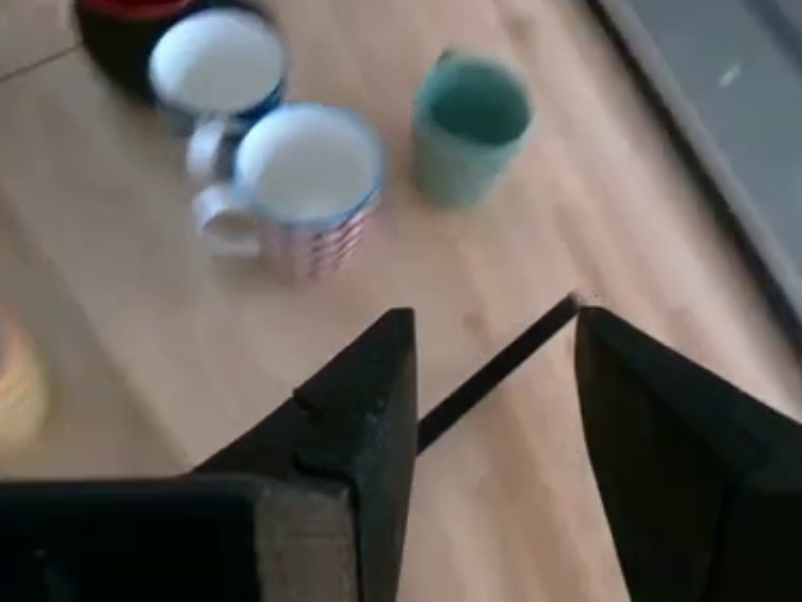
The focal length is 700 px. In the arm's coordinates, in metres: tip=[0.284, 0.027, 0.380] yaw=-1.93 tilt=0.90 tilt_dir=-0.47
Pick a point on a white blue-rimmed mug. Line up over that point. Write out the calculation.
White blue-rimmed mug: pixel (284, 214)
Spot straight below the gripper: (368, 556)
Offset right in the picture ≈ -0.064 m
Offset up in the picture ≈ 0.159 m
Picture right, in the arm's axes = (cos(yaw), sin(yaw)) = (cos(-1.93), sin(-1.93)) = (-0.352, -0.936)
Picture up, in the arm's axes = (-sin(yaw), cos(yaw)) = (0.936, -0.352)
Move = offset right × picture right + offset up × picture up = -0.064 × (-0.352, -0.936) + 0.159 × (0.936, -0.352) = (0.171, 0.004) m
Target = tip + move = (0.284, 0.027) + (0.171, 0.004) = (0.455, 0.031) m
Distance to move = √(0.171² + 0.004²) = 0.171 m
Already lined up (within 0.02 m)? 0.171 ≥ 0.02, so no
